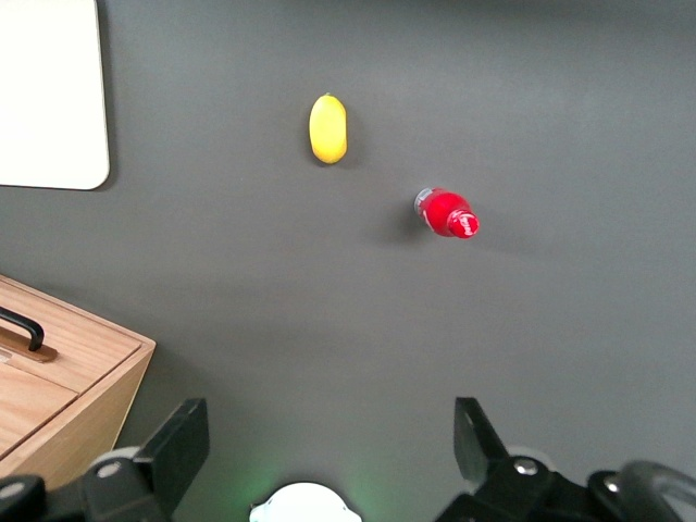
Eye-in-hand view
Query: In a Cartesian frame with y pointing up over the image, would subtracting the y of the bottle at pixel (x=443, y=209) from the y of the yellow lemon-like fruit at pixel (x=327, y=119) give a negative or positive number?
Result: positive
Query: Which way does the yellow lemon-like fruit at pixel (x=327, y=119) slide in the picture if it's pulled away from the bottle at pixel (x=443, y=209), left or right?
Result: left
Query: Suppose the picture is spun 180°: on which side of the bottle at pixel (x=443, y=209) does the yellow lemon-like fruit at pixel (x=327, y=119) land, right or left?
Result: right
